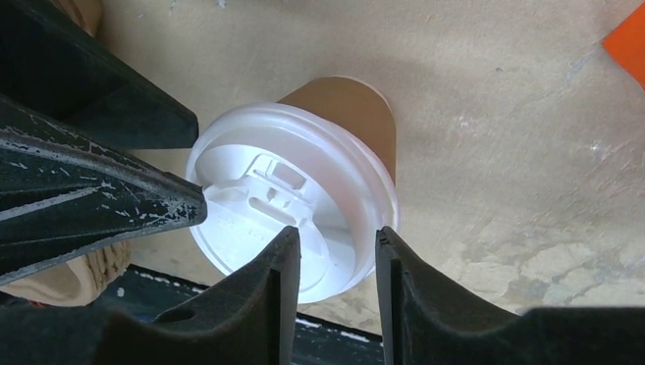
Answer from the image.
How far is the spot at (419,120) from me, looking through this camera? about 241 mm
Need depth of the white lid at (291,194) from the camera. about 151 mm
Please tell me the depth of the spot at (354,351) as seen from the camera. about 355 mm
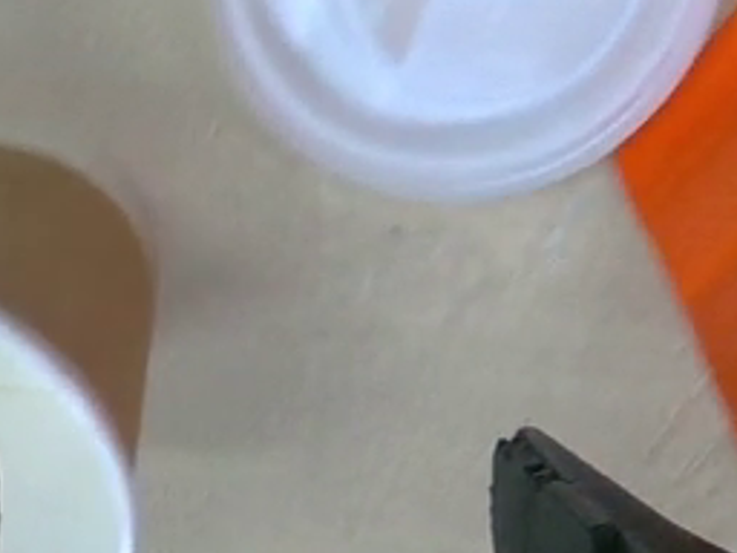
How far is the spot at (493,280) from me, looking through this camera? about 276 mm
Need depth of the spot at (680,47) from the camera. about 248 mm
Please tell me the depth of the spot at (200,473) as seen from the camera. about 301 mm
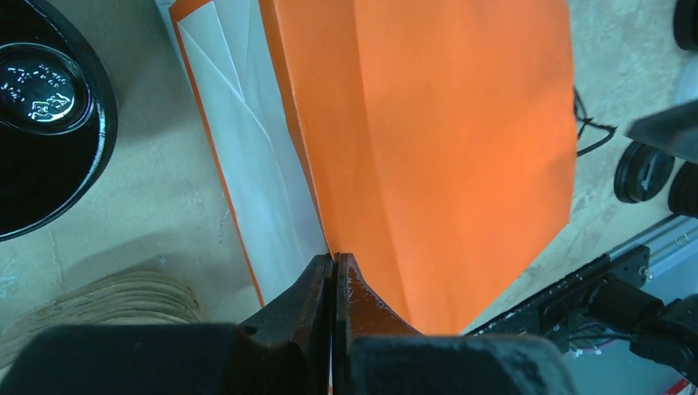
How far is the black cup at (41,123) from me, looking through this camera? about 181 mm
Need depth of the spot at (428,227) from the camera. about 191 mm
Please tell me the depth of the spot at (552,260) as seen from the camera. about 429 mm
